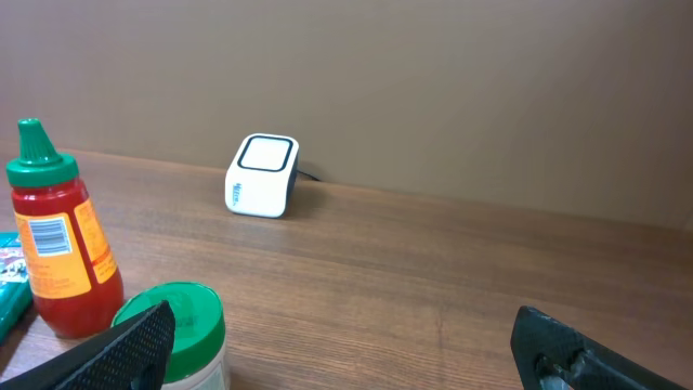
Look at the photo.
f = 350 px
(1) vertical distance from gripper axis to the jar at (198, 367) (tool frame), in millimeters? A rough figure will do.
Solution: down: 106
(2) How far is the bottle displaced sideways from the gripper fingers, in millimeters? A rough figure will do.
Solution: left: 210
(3) Along the gripper's pointing direction, would the bottle lie beyond a 110 mm advance? (Y/N)
Solution: Y.
(4) How far apart sideways are the gripper tips and the jar at (198, 367), and in what direction, in millimeters? A rough figure will do.
Solution: left: 85
(5) how far ahead of the gripper tips is the jar at (198, 367) along its axis
Answer in millimeters. A rough figure will do.
Solution: 71
